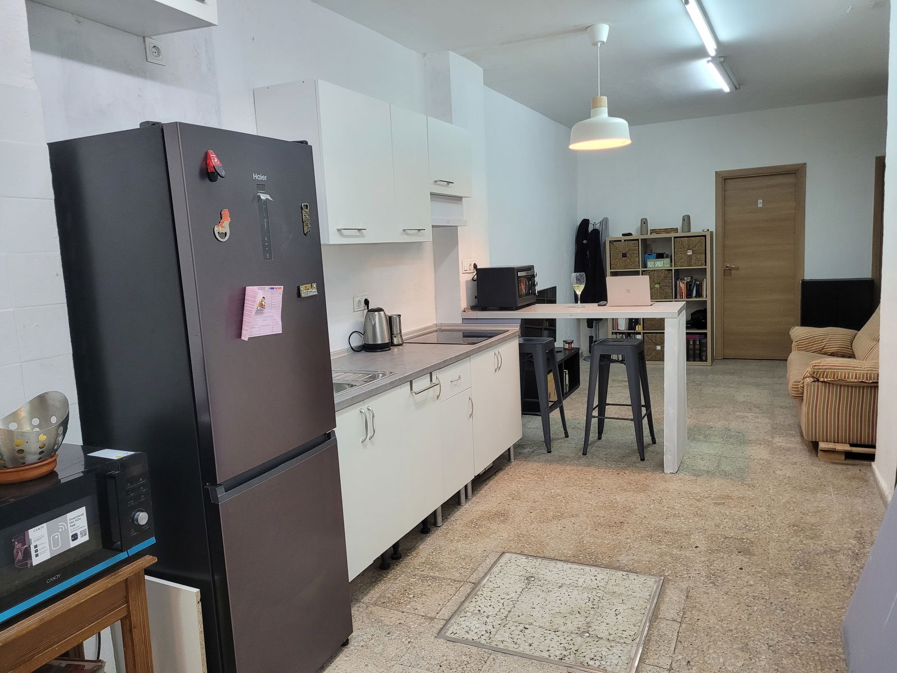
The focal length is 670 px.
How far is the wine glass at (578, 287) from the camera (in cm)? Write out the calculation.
Edge pixels: (578, 272), (578, 307)
Physical span ~ 24.0 cm
Span in the image = 307 - 272 = 35 px
Distance from the camera = focal length * physical span / span in the image = 670 * 24.0 / 35 = 459.4 cm
